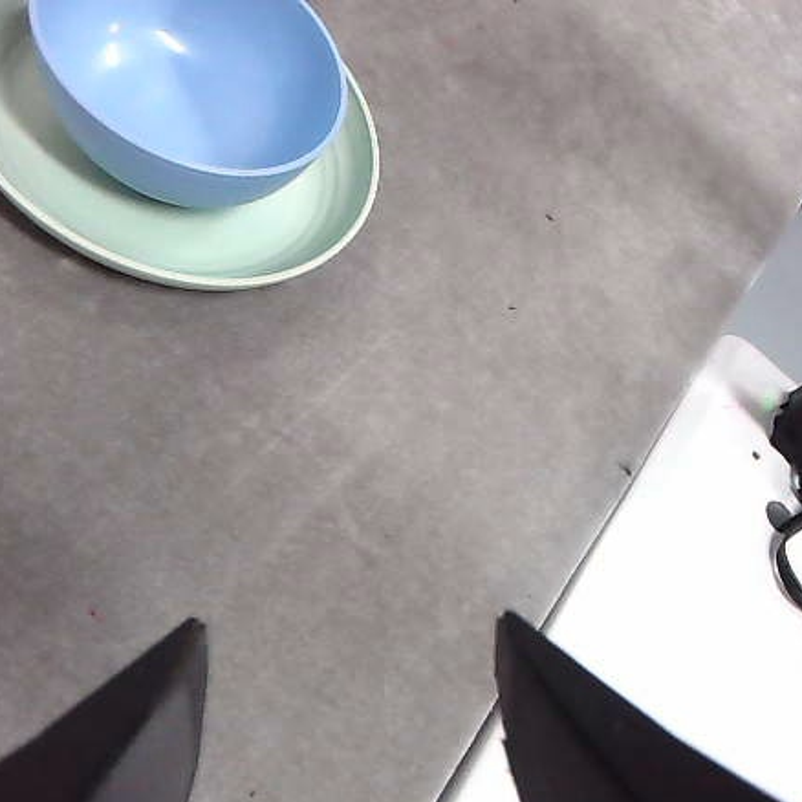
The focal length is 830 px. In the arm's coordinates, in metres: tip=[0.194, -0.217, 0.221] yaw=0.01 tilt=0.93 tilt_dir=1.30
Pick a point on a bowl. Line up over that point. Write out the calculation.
Bowl: at (196, 92)
Spot straight below the gripper: (154, 799)
Offset right in the picture: about -0.020 m (measured parallel to the ground, though from here the point appears right of the landing spot)
Offset up in the picture: about 0.324 m
Picture right, in the arm's axes = (cos(yaw), sin(yaw)) = (cos(0.01), sin(0.01)) = (1.000, 0.010)
Picture up, in the arm's axes = (-sin(yaw), cos(yaw)) = (-0.010, 1.000)
Move = offset right * picture right + offset up * picture up = -0.020 * (1.000, 0.010) + 0.324 * (-0.010, 1.000) = (-0.023, 0.324) m
New position = tip + move = (0.194, -0.217) + (-0.023, 0.324) = (0.171, 0.107) m
Distance to move = sqrt((-0.023)^2 + 0.324^2) = 0.325 m
Lined up before moving (within 0.02 m)? 0.325 >= 0.02, so no
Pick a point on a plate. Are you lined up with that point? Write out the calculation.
Plate: at (295, 229)
Spot straight below the gripper: (154, 799)
Offset right in the picture: about 0.036 m
Offset up in the picture: about 0.258 m
Picture right, in the arm's axes = (cos(yaw), sin(yaw)) = (cos(0.01), sin(0.01)) = (1.000, 0.010)
Picture up, in the arm's axes = (-sin(yaw), cos(yaw)) = (-0.010, 1.000)
Move = offset right * picture right + offset up * picture up = 0.036 * (1.000, 0.010) + 0.258 * (-0.010, 1.000) = (0.033, 0.258) m
New position = tip + move = (0.194, -0.217) + (0.033, 0.258) = (0.227, 0.041) m
Distance to move = sqrt(0.033^2 + 0.258^2) = 0.260 m
Lined up (within 0.02 m)? 0.260 >= 0.02, so no
